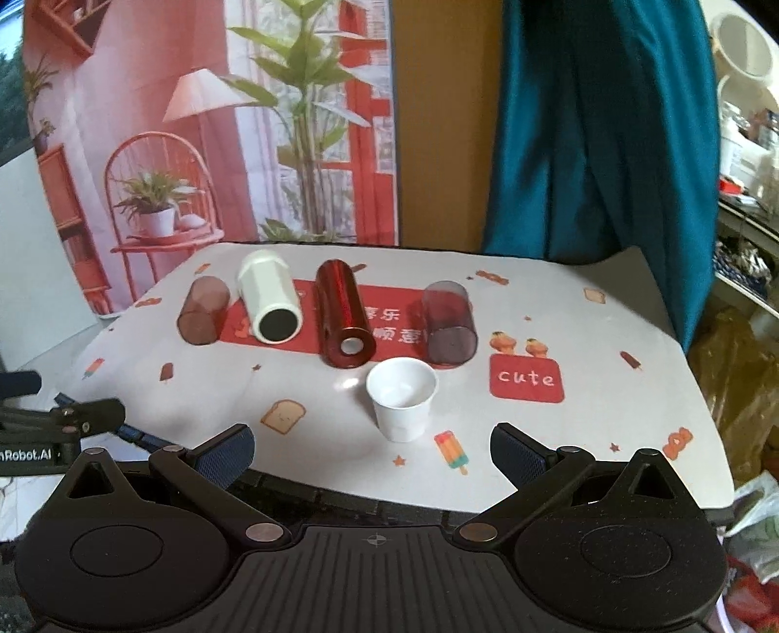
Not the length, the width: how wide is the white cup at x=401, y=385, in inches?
2.4 inches

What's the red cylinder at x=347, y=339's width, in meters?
0.061 meters

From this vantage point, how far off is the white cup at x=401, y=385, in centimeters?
36.7 centimeters

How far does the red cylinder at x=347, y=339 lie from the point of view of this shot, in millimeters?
429 millimeters

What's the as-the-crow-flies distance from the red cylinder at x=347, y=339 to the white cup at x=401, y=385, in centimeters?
9.7 centimeters

